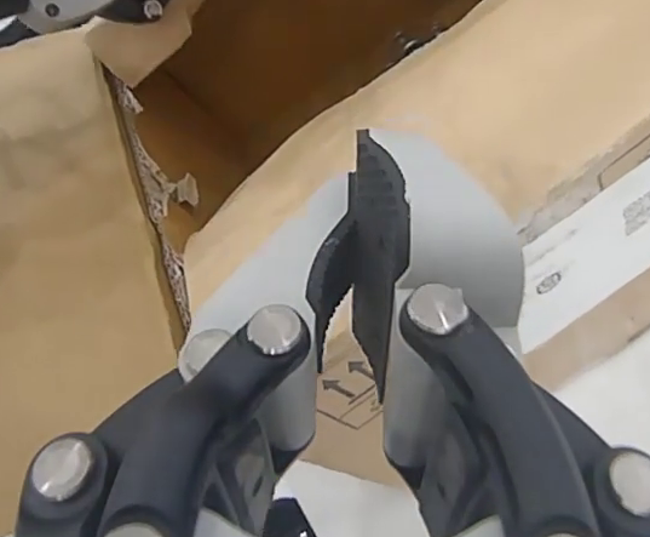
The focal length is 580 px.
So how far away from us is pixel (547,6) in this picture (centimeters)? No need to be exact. 20 cm
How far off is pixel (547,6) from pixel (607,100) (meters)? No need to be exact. 0.06 m
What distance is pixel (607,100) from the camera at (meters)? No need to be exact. 0.16 m
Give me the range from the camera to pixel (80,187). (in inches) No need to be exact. 10 in
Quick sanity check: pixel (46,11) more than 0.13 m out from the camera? Yep
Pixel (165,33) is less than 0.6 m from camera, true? Yep
